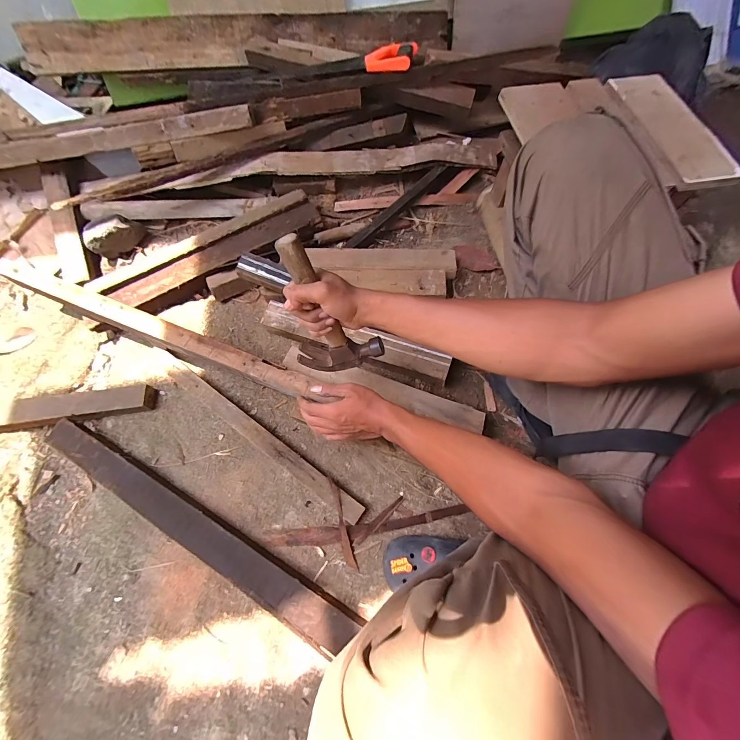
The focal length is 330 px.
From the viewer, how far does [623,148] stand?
1.034ft

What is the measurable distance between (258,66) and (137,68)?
1.027 feet

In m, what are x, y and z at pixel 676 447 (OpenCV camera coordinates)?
(0.306, 0.077, 0.332)

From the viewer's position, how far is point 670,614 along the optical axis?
18.0 cm

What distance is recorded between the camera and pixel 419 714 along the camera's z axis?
132mm

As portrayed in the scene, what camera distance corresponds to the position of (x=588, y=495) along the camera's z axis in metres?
0.270

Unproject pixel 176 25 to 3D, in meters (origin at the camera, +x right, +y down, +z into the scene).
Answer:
(-0.468, -0.834, 0.803)

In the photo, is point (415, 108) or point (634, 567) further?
point (415, 108)

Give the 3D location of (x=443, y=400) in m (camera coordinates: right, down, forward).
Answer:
(0.134, 0.056, 0.606)

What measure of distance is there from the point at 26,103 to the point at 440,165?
1.098 metres

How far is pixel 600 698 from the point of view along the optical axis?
17.0 centimetres

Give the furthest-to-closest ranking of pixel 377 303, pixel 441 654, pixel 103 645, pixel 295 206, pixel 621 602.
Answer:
pixel 295 206 → pixel 103 645 → pixel 377 303 → pixel 621 602 → pixel 441 654

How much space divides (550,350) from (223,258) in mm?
692

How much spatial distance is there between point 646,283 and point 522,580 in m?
0.309

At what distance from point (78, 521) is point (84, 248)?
58.7cm

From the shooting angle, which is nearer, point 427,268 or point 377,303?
point 377,303

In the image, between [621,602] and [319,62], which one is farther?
[319,62]

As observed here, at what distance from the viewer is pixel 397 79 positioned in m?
0.775

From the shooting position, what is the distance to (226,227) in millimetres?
776

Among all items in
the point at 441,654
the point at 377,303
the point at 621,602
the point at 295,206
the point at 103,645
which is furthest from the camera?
the point at 295,206

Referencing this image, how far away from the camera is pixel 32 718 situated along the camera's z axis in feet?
1.587

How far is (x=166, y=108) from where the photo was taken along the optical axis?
77.4 centimetres

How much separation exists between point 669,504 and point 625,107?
68.5 centimetres
